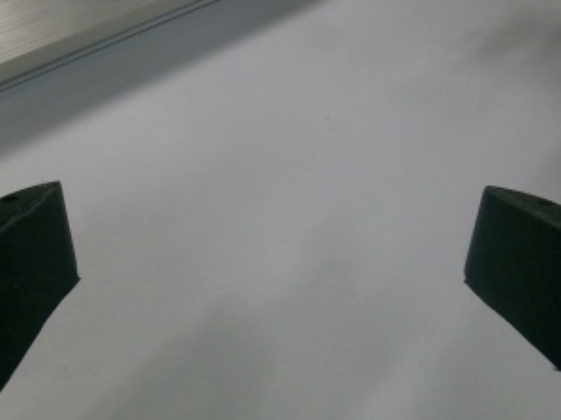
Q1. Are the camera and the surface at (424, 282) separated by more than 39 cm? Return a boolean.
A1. False

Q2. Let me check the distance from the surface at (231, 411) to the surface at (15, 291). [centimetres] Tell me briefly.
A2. It's about 8.0 cm.

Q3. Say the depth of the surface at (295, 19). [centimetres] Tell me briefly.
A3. Around 26.3 cm.

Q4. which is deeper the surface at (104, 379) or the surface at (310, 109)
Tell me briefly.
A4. I think the surface at (310, 109).

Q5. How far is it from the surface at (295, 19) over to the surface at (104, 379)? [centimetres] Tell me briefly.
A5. Estimated: 23.4 cm.

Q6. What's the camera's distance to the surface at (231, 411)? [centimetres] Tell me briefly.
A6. 12.5 cm or so.

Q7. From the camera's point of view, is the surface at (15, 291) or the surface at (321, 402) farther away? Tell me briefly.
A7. Probably the surface at (321, 402).

